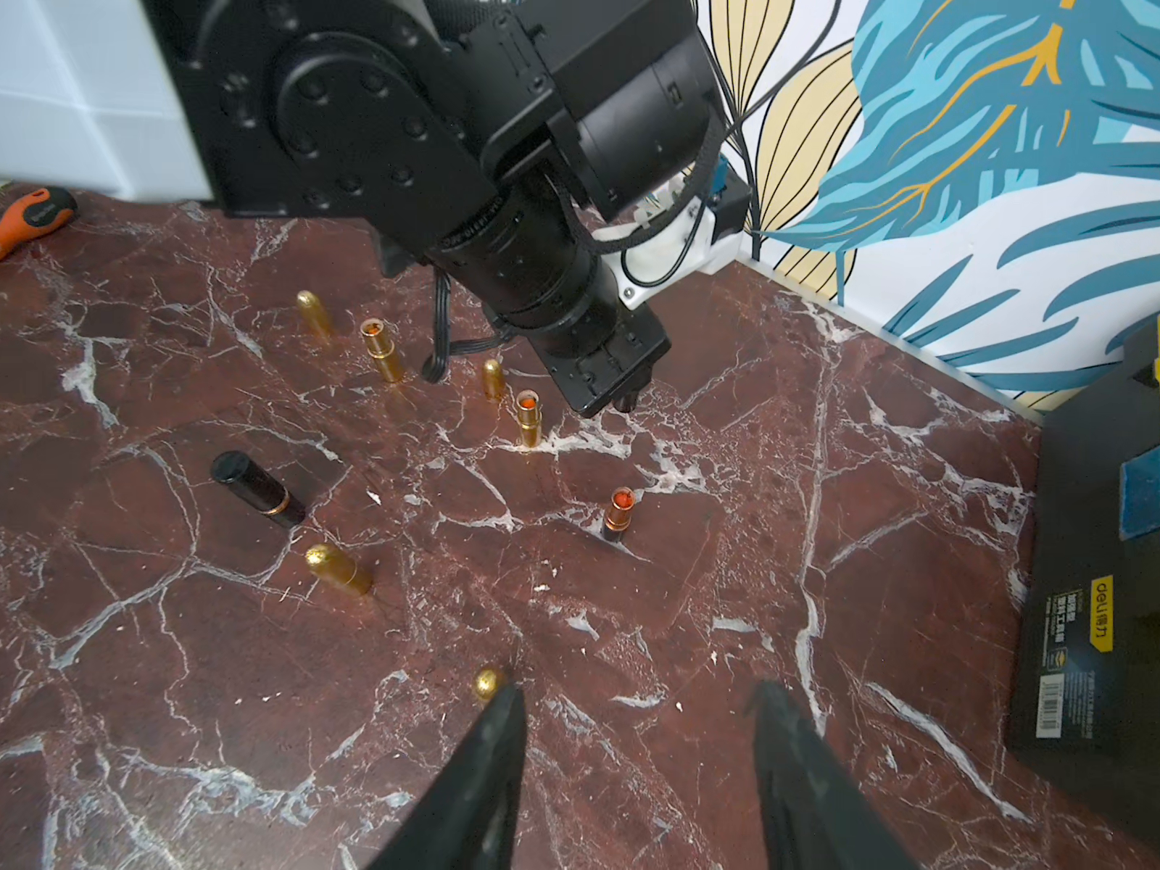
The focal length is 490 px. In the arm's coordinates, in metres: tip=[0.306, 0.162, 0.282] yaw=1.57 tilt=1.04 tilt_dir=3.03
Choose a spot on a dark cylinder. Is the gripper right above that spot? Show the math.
Dark cylinder: at (235, 469)
Spot straight below the gripper: (565, 744)
Error right in the picture ~ -0.209 m
Error up in the picture ~ 0.126 m
Picture right, in the arm's axes = (cos(yaw), sin(yaw)) = (cos(1.57), sin(1.57)) = (0.001, 1.000)
Picture up, in the arm's axes = (-sin(yaw), cos(yaw)) = (-1.000, 0.001)
Move = error right * picture right + error up * picture up = -0.209 * (0.001, 1.000) + 0.126 * (-1.000, 0.001) = (-0.126, -0.209) m
New position = tip + move = (0.306, 0.162) + (-0.126, -0.209) = (0.180, -0.047) m
Length of the move = sqrt((-0.126)**2 + (-0.209)**2) = 0.244 m
Lined up (within 0.02 m)? 0.244 >= 0.02, so no
